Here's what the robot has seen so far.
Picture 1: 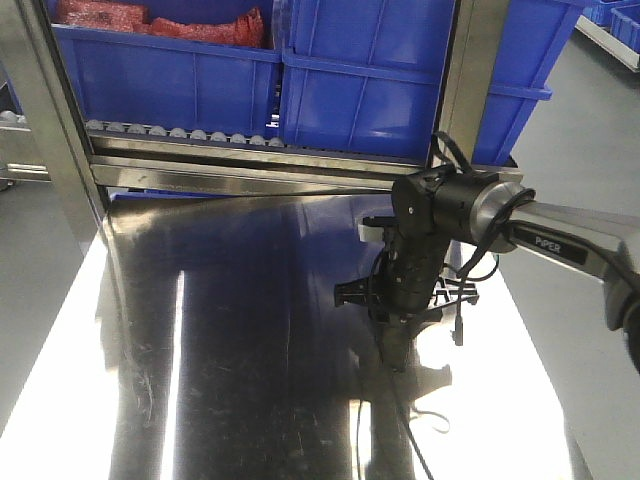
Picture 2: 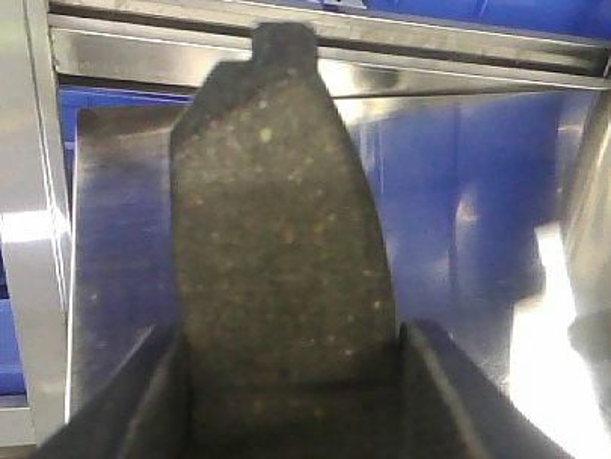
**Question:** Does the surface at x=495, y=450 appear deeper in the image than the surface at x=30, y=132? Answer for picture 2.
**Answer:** Nope

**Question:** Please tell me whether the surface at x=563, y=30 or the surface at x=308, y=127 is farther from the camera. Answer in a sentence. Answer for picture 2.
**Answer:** The surface at x=563, y=30 is the more distant one.

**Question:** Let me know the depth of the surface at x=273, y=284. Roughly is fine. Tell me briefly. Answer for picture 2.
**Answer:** Depth: 11 centimetres.

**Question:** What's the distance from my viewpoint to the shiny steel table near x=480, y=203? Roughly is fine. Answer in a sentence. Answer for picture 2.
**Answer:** The camera is 58 centimetres from the shiny steel table near x=480, y=203.

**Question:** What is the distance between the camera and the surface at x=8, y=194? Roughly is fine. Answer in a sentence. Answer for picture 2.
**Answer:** I'd estimate 65 centimetres.

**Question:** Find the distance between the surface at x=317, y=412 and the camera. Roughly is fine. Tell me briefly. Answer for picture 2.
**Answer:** 11 centimetres from the camera.

